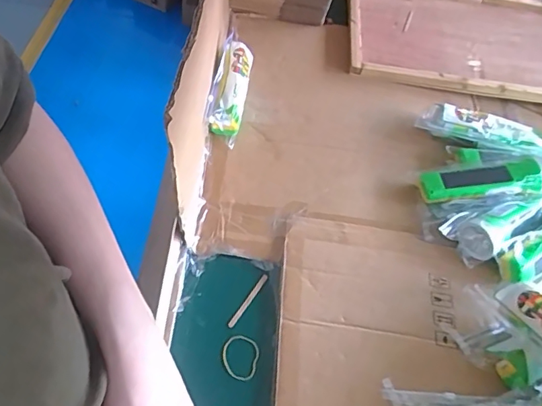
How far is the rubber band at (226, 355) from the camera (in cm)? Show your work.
Edges: (241, 334), (241, 381)
Physical size ≈ 5.6 cm
Size in the image = 381 − 334 = 47 px
Focal length ≈ 480 px
Depth = focal length × physical size / size in the image = 480 × 5.6 / 47 = 57.2 cm
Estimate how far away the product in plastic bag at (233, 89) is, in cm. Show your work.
Edges: (234, 31), (213, 133)
Physical size ≈ 17.4 cm
Size in the image = √((234 − 213)² + (133 − 31)²) = 104 px
Depth = focal length × physical size / size in the image = 480 × 17.4 / 104 = 80.3 cm
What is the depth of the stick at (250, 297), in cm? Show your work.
Edges: (267, 275), (228, 327)
Physical size ≈ 8.3 cm
Size in the image = √((267 − 228)² + (327 − 275)²) = 65 px
Depth = focal length × physical size / size in the image = 480 × 8.3 / 65 = 61.3 cm
